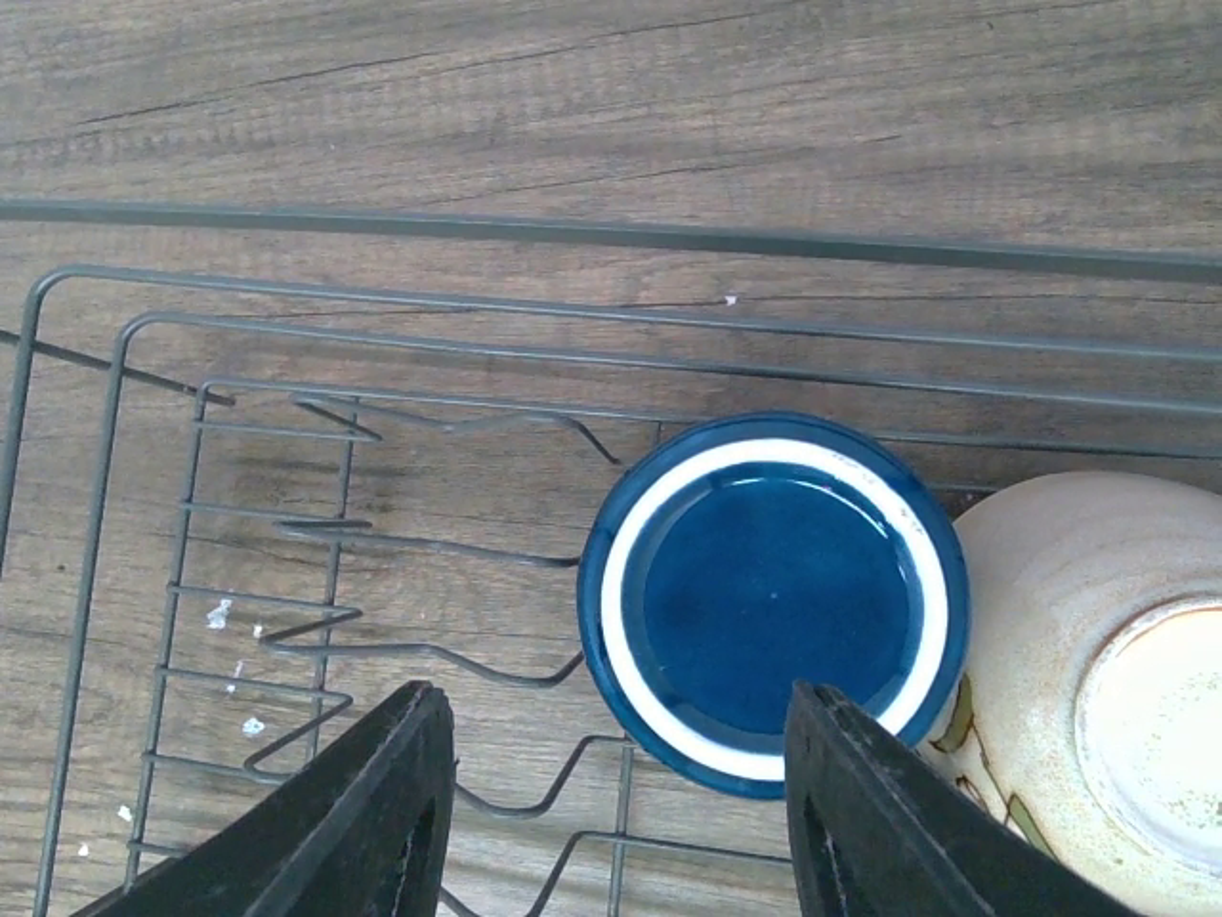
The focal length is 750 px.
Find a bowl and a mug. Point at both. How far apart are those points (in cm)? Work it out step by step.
Bowl: pixel (1108, 669), depth ≈ 16.1 cm
Mug: pixel (774, 598), depth ≈ 15.7 cm
Difference across the image ≈ 7.6 cm
Depth difference = 16.1 - 15.7 = 0.4 cm
Total distance = √(difference across the image² + depth difference²) = √(7.6² + 0.4²) = 7.6 cm
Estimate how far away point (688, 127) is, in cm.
27.2
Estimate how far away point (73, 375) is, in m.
0.303
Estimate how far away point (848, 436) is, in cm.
15.7
